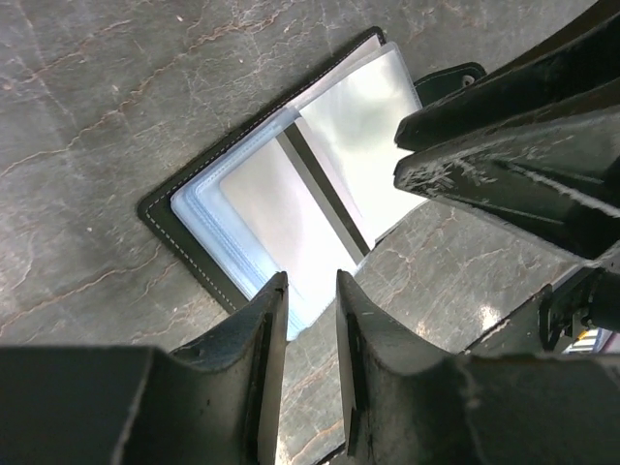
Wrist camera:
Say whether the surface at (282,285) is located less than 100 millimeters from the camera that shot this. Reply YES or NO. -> NO.
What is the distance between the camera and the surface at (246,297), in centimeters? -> 18 centimeters.
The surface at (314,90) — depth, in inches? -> 7 inches.
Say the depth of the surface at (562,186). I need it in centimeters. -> 13 centimeters.
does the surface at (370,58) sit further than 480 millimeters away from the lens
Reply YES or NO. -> NO.
